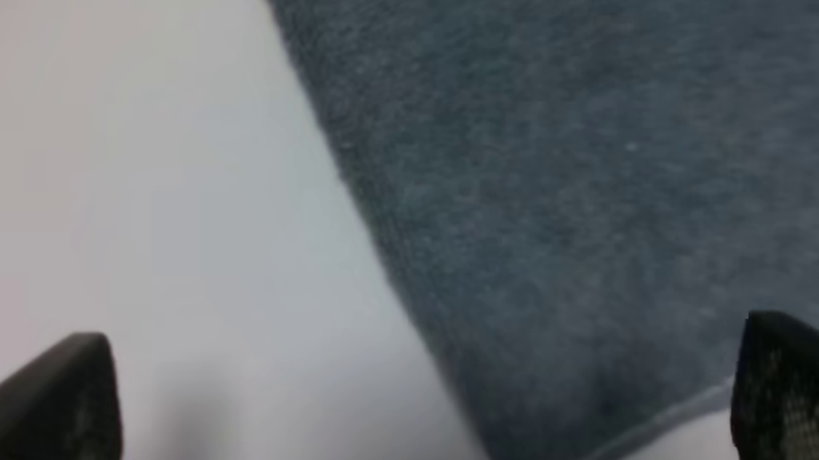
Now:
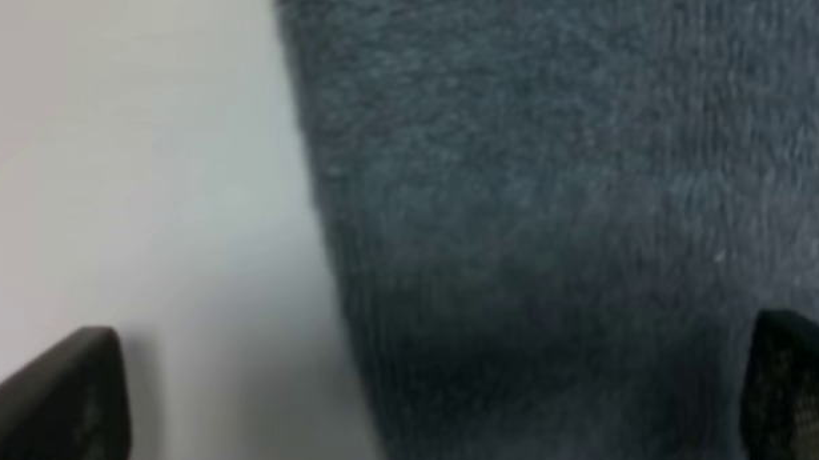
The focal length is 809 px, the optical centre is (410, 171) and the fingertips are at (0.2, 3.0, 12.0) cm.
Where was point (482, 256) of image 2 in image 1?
[466, 183]
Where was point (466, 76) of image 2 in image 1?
[423, 60]
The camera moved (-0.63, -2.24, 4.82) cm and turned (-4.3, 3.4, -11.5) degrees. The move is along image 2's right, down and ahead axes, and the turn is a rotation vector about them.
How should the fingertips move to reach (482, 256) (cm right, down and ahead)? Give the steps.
Same point in image 1: (466, 183)
Lens distortion: small
Corrected for the turn = (466, 183) rotated by (4.3, -3.4, 11.5) degrees = (421, 129)
Shift in y = 129 - 256 = -127 px
Pixels from centre = 129 - 171 = -42 px
Depth = (focal length * move down - pixels from centre * move ahead) / shift = (809 * (-2.24) - (-42) * 4.82) / (-127) = (-1812.16 - (-202.44)) / (-127) = -1609.72 / (-127) = 12.7 cm
Right of the camera = (x - centre x) * depth / focal length = (482 - 410) * 12.7 / 809 = 1.1 cm
Down from the camera = (y - centre y) * depth / focal length = (256 - 171) * 12.7 / 809 = 1.3 cm
From the fingertips = (right, down, depth) - fingertips = (1.1, 1.3, 12.7) - (0.2, 3.0, 12.0) = (0.9, -1.7, 0.7) cm
Is that point where the fingertips would close? maybe
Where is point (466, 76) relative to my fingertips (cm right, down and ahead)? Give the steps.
Same point in image 1: (423, 60)
Lens distortion: small
Corrected for the turn = (423, 60) rotated by (4.3, -3.4, 11.5) degrees = (403, -2)
Shift in y = -2 - 76 = -78 px
Pixels from centre = -2 - 171 = -173 px
Depth = (focal length * move down - pixels from centre * move ahead) / shift = (809 * (-2.24) - (-173) * 4.82) / (-78) = (-1812.16 - (-833.86)) / (-78) = -978.3 / (-78) = 12.5 cm
Right of the camera = (x - centre x) * depth / focal length = (466 - 410) * 12.5 / 809 = 0.9 cm
Down from the camera = (y - centre y) * depth / focal length = (76 - 171) * 12.5 / 809 = -1.5 cm
From the fingertips = (right, down, depth) - fingertips = (0.9, -1.5, 12.5) - (0.2, 3.0, 12.0) = (0.7, -4.5, 0.5) cm
Is that point where the fingertips would close? no
